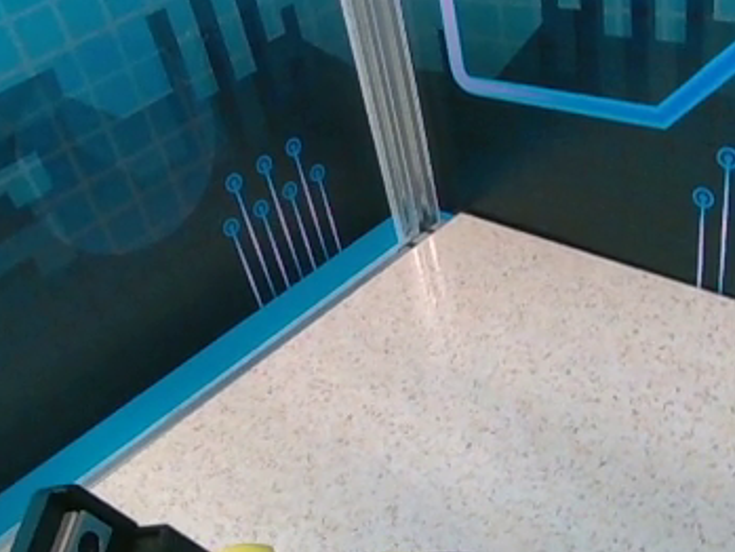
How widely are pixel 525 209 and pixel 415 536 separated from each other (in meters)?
0.373

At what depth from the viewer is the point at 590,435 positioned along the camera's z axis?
60.1 cm

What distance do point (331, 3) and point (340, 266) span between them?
0.263 m

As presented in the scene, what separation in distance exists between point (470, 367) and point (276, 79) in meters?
0.320

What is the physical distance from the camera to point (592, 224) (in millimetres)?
762

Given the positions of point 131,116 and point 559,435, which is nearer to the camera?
point 559,435

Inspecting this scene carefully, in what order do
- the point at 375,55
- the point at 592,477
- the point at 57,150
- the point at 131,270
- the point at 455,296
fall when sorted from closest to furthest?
the point at 592,477 < the point at 57,150 < the point at 131,270 < the point at 455,296 < the point at 375,55

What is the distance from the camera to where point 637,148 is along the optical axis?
0.686 metres

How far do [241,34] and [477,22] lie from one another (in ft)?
0.687

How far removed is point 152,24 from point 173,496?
380mm

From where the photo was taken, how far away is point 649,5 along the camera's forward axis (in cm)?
61.3

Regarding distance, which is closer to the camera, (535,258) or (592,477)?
(592,477)

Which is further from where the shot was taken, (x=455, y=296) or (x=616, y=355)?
(x=455, y=296)

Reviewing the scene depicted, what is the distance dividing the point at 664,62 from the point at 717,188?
4.17 inches

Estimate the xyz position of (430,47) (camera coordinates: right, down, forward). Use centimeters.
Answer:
(6.0, -21.9, 80.0)

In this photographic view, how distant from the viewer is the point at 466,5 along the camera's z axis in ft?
2.424

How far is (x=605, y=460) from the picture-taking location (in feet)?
1.905

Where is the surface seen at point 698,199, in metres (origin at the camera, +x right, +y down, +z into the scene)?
(0.261, -0.061, 0.667)

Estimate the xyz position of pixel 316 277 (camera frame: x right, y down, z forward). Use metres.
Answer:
(-0.053, 0.001, 0.860)

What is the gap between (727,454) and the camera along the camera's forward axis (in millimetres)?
564

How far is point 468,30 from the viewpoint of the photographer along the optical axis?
2.470 ft

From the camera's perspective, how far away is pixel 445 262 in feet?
2.678

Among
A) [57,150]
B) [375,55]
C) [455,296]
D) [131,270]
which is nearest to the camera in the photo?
[57,150]
